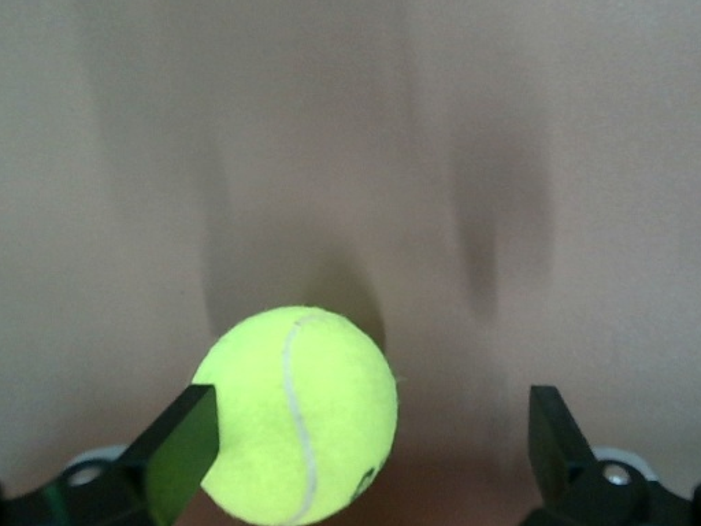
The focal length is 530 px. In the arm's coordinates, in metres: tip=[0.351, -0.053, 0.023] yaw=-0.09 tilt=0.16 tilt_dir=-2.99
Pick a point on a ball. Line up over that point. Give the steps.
Ball: pixel (301, 415)
Spot straight below the gripper: (379, 397)
Offset right in the picture ≈ -0.017 m
Offset up in the picture ≈ 0.006 m, ignoring height (the point only appears below the landing spot because of the viewpoint)
Picture right, in the arm's axes = (cos(yaw), sin(yaw)) = (cos(-0.09), sin(-0.09)) = (0.996, -0.090)
Picture up, in the arm's axes = (-sin(yaw), cos(yaw)) = (0.090, 0.996)
Move = offset right × picture right + offset up × picture up = -0.017 × (0.996, -0.090) + 0.006 × (0.090, 0.996) = (-0.016, 0.008) m
New position = tip + move = (0.351, -0.053) + (-0.016, 0.008) = (0.335, -0.045) m
Length of the move = √((-0.016)² + 0.008²) = 0.018 m
Lined up to begin with (within 0.02 m)? 0.018 < 0.02, so yes
